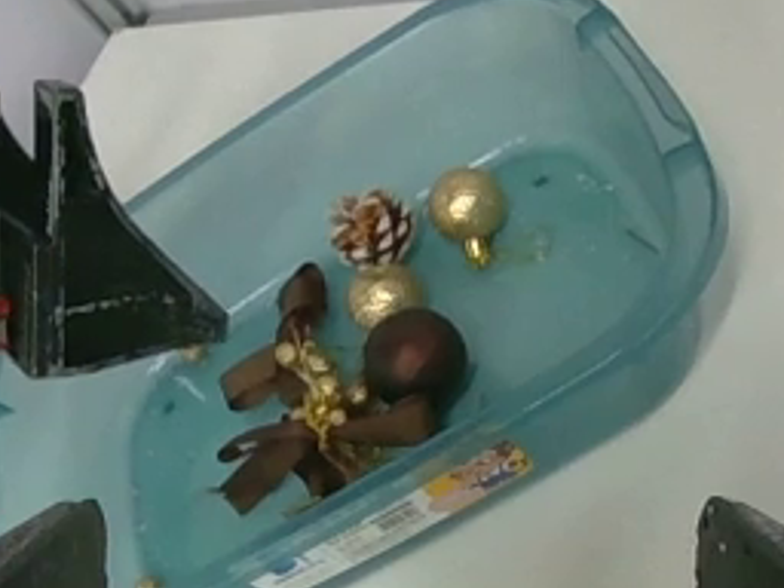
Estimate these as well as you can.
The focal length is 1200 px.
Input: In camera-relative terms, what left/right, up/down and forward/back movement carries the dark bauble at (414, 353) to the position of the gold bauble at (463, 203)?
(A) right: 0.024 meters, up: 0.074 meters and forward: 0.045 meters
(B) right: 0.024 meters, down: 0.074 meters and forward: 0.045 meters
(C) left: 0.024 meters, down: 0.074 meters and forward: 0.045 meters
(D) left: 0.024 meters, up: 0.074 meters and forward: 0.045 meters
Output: (A)
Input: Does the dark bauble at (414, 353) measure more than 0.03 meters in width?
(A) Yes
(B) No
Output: (A)
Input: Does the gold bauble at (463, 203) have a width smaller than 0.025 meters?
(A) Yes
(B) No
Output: (B)
